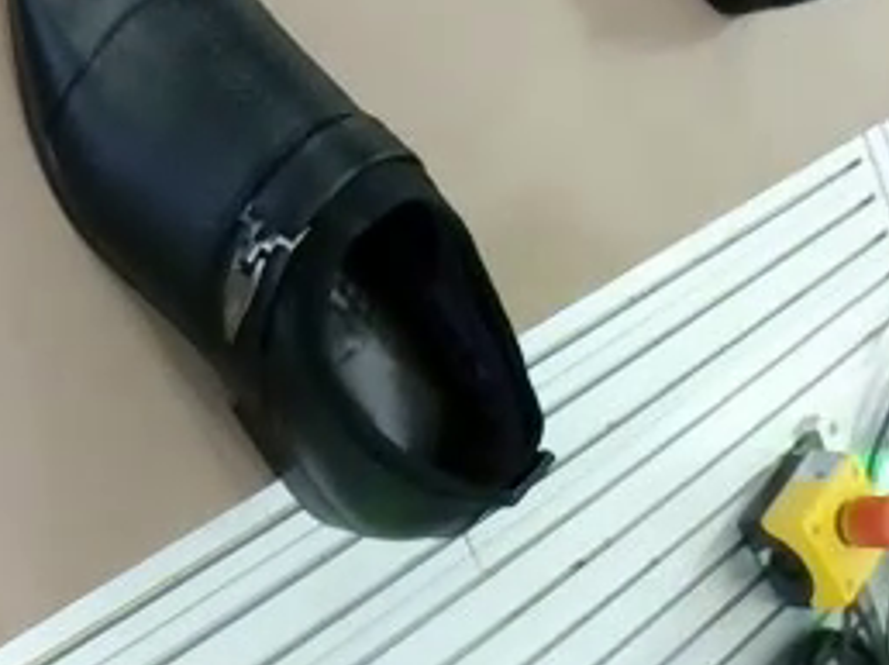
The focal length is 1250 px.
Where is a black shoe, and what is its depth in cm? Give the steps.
Location: (218, 170)
Edges: (144, 294), (363, 115)
Size in the image = sqrt((363 - 144)^2 + (294 - 115)^2) = 283 px
Real size ≈ 9.6 cm
Distance = focal length * real size / size in the image = 1250 * 9.6 / 283 = 42.4 cm
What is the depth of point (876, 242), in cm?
88.5
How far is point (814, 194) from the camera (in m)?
0.85
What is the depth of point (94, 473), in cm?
43.3
